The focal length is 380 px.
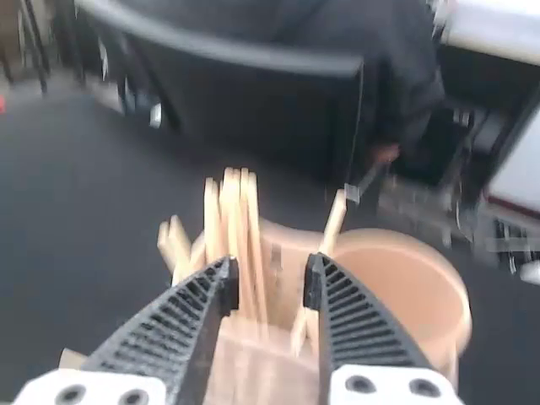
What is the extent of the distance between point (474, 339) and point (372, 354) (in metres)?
0.331

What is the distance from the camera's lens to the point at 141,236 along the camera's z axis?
409 millimetres

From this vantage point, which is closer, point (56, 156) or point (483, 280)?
point (483, 280)

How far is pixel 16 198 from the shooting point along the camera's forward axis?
43.4 centimetres

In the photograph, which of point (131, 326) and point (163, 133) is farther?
point (163, 133)

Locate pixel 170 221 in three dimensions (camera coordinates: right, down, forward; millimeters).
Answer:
(-106, 27, 427)

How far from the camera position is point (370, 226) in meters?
0.439

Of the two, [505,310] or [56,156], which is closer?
[505,310]

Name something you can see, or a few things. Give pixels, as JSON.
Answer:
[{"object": "paper cup", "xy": [413, 291]}]

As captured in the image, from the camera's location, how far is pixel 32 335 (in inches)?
12.79

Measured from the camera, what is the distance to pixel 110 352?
0.083 m

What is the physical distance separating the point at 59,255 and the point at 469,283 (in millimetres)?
414

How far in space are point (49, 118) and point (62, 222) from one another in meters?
0.205

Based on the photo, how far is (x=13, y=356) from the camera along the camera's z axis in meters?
0.312

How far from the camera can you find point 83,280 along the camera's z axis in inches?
14.40

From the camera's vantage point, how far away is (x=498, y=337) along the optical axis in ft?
1.163

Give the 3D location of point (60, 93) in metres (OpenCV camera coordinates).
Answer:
(-0.313, -0.159, 0.589)

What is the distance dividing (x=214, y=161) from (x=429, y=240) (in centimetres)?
27.6
